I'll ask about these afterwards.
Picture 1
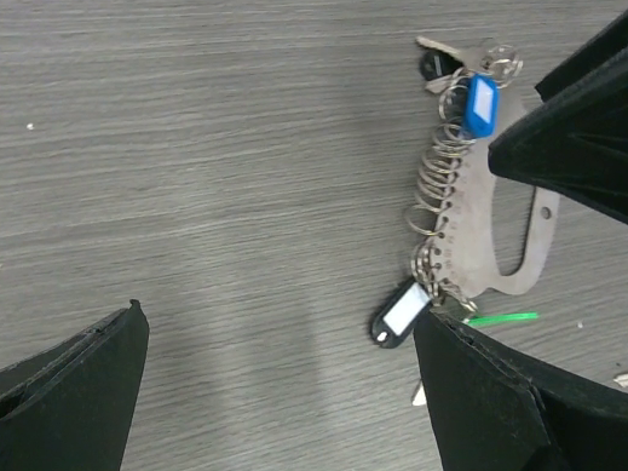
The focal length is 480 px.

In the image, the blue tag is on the right.
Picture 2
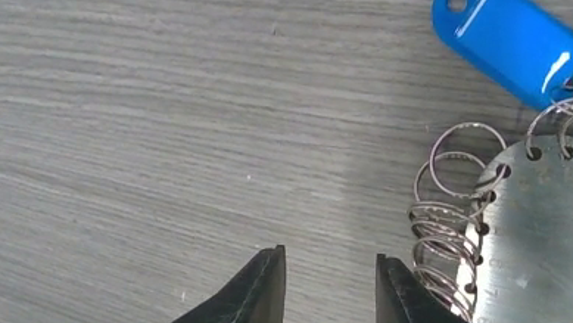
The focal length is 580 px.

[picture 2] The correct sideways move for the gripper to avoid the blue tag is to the left.
